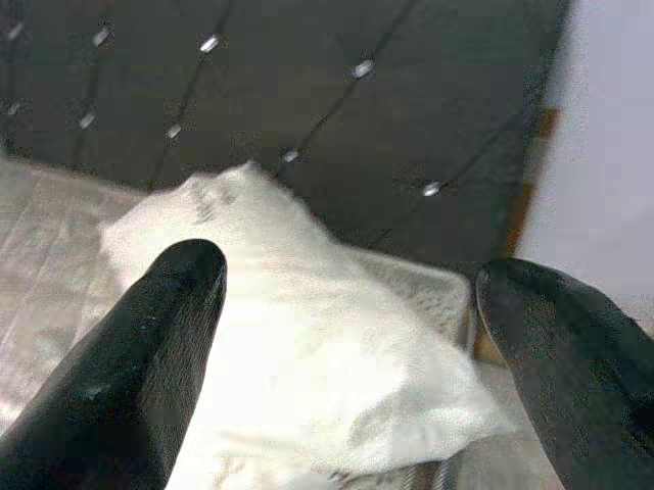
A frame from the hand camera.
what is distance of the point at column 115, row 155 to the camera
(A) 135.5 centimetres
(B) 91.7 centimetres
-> (B)
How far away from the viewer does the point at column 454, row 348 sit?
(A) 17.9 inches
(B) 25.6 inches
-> (A)
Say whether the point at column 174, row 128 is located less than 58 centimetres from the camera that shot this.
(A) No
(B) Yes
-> (A)
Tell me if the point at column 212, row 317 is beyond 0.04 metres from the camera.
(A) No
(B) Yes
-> (B)
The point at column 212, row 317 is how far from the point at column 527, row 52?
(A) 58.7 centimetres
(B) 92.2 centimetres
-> (A)
